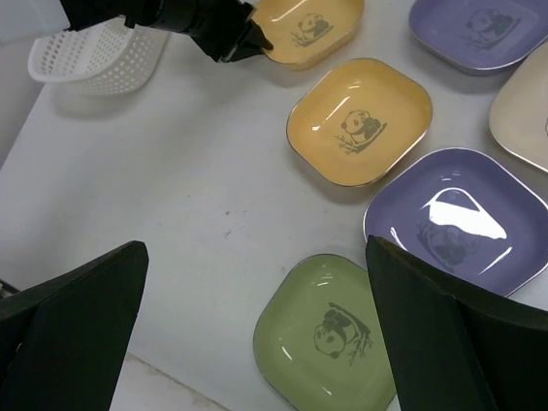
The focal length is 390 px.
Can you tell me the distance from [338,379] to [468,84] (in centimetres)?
34.2

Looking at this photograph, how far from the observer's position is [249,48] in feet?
1.610

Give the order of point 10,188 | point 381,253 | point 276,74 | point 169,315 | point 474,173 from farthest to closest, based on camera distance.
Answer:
1. point 10,188
2. point 276,74
3. point 169,315
4. point 474,173
5. point 381,253

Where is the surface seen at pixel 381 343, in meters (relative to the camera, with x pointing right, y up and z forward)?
(0.103, -0.132, 0.368)

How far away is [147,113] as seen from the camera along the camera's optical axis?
0.606m

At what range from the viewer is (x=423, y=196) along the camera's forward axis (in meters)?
0.395

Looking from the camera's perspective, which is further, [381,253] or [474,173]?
[474,173]

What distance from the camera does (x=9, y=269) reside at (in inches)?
24.40

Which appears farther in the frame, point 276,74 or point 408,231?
point 276,74

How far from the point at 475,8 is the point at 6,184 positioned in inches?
31.46

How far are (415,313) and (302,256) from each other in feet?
1.091

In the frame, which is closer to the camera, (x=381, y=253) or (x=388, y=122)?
(x=381, y=253)

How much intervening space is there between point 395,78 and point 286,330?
0.302m

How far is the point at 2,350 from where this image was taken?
0.070 m

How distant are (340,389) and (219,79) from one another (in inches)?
17.36

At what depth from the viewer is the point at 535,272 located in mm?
328

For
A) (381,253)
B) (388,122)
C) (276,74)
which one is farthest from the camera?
(276,74)

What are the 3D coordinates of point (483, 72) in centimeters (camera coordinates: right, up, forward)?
(22.3, 14.2, 40.3)

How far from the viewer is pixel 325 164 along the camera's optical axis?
0.442 m

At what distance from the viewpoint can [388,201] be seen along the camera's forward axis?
39.8cm

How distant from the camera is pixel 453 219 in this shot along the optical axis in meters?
0.379

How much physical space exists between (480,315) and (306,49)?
1.640 ft

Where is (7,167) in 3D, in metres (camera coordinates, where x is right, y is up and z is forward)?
(-0.508, 0.073, 0.715)
